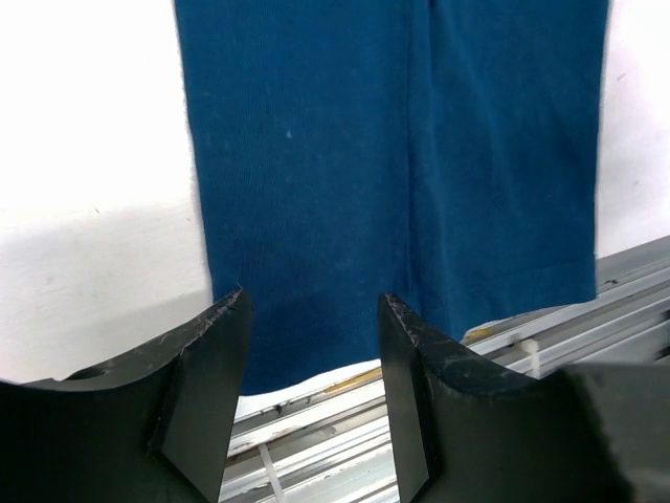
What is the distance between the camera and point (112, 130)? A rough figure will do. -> Approximately 15 cm.
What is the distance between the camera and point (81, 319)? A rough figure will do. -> Approximately 16 cm.
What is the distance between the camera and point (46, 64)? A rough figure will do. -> Approximately 14 cm.
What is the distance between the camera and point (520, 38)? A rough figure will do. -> Approximately 19 cm.
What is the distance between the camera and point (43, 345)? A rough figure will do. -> Approximately 15 cm.
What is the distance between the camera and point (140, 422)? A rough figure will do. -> Approximately 6 cm.
